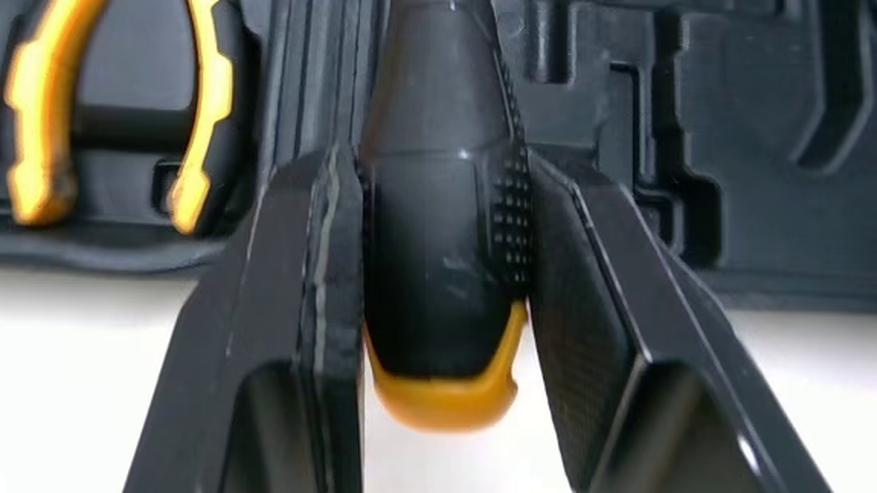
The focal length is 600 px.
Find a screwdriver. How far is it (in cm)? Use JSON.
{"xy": [443, 150], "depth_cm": 8.2}
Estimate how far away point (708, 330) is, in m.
0.058
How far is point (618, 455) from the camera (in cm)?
6.2
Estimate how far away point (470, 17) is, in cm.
9.5
